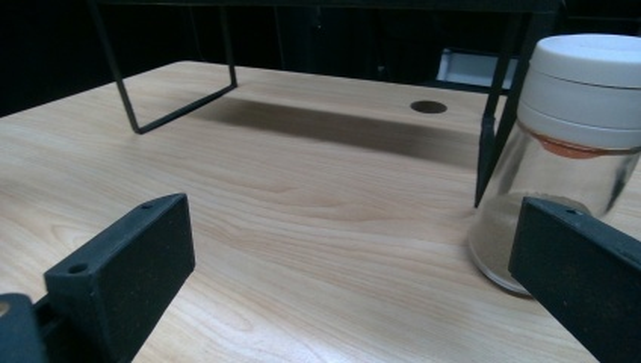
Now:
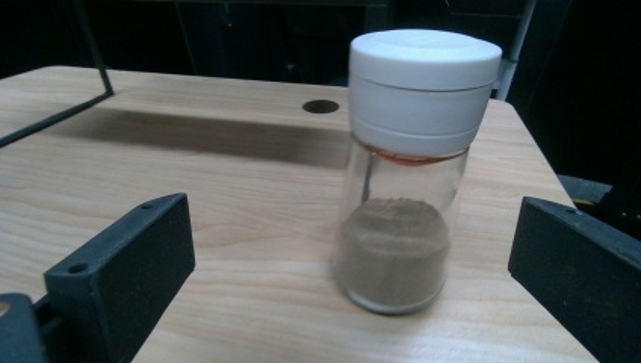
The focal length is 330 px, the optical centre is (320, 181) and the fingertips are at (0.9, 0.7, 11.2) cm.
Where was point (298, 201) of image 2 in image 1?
[418, 190]
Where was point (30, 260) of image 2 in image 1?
[205, 214]
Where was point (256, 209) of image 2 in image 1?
[381, 193]
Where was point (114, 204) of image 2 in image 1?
[258, 178]
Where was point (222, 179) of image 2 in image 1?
[346, 165]
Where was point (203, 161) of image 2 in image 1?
[325, 148]
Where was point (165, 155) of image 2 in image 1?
[290, 140]
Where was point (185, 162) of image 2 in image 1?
[309, 148]
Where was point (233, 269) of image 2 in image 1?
[370, 241]
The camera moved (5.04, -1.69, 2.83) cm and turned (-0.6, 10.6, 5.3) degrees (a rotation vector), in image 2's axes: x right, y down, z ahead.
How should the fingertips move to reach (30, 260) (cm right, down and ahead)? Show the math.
Same point in image 1: (205, 214)
Lens distortion: small
Corrected for the turn = (205, 214) rotated by (0.6, -10.6, -5.3) degrees = (135, 228)
Disparity in x = 135 - 30 = 105 px
Pixels from centre = 135 - 320 = -185 px
Depth = (focal length × move right - pixels from centre × move ahead) / disparity = (330 × 5.04 - (-185) × 2.83) / 105 = (1663.2 - (-523.55)) / 105 = 2186.75 / 105 = 20.8 cm
Right of the camera ≈ -18.4 cm
Down from the camera ≈ 5.1 cm
From the fingertips = (right, down, depth) - fingertips = (-18.4, 5.1, 20.8) - (0.9, 0.7, 11.2) = (-19.3, 4.4, 9.6) cm
Between the fingers? no
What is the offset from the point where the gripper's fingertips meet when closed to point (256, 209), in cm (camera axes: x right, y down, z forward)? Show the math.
Same point in image 1: (381, 193)
Lens distortion: small
Corrected for the turn = (381, 193) rotated by (0.6, -10.6, -5.3) degrees = (320, 187)
Disparity in x = 320 - 256 = 64 px
Pixels from centre = 320 - 320 = 0 px
Depth = (focal length × move right - pixels from centre × move ahead) / disparity = (330 × 5.04 - 0 × 2.83) / 64 = (1663.2 - 0) / 64 = 1663.2 / 64 = 26.0 cm
Right of the camera = (x - centre x) × depth / focal length = (256 - 320) × 26.0 / 330 = -5.0 cm
Down from the camera = (y - centre y) × depth / focal length = (209 - 181) × 26.0 / 330 = 2.2 cm
From the fingertips = (right, down, depth) - fingertips = (-5.0, 2.2, 26.0) - (0.9, 0.7, 11.2) = (-5.9, 1.5, 14.8) cm
Between the fingers? no
